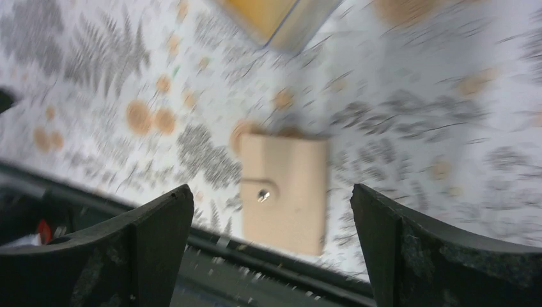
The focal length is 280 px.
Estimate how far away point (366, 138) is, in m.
0.221
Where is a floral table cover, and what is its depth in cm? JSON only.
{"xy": [138, 77], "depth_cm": 30.6}
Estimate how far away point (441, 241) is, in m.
0.075
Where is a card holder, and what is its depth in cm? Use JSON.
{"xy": [283, 161], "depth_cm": 24.1}
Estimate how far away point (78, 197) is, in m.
0.402
